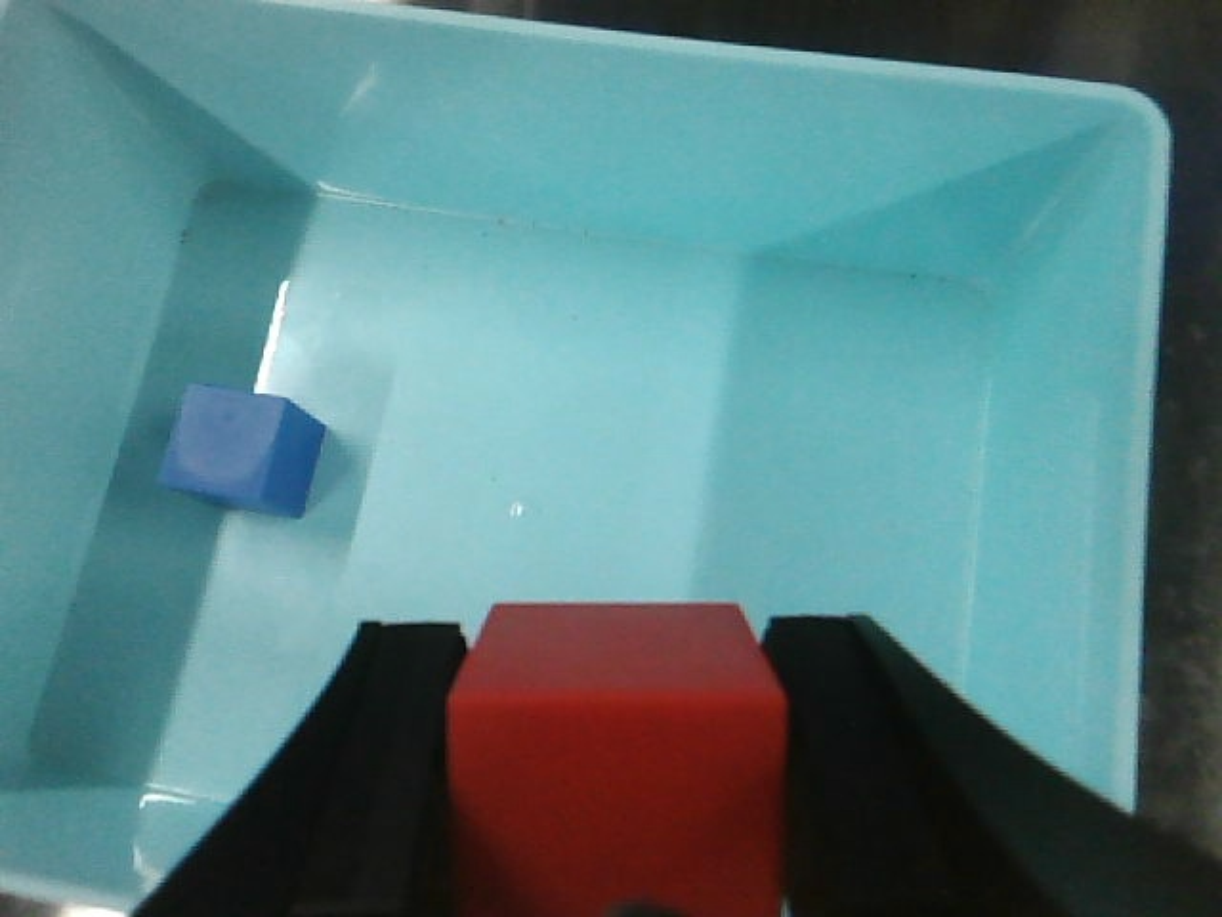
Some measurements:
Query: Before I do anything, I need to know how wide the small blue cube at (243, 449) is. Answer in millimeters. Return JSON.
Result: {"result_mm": 46}
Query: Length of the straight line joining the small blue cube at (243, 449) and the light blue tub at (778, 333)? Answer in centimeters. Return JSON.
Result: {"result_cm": 19.1}
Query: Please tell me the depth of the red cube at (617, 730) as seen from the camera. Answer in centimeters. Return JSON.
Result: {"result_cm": 9.4}
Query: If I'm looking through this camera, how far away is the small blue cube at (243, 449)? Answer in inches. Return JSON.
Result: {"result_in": 12.1}
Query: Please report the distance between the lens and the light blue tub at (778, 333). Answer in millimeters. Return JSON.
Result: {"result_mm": 350}
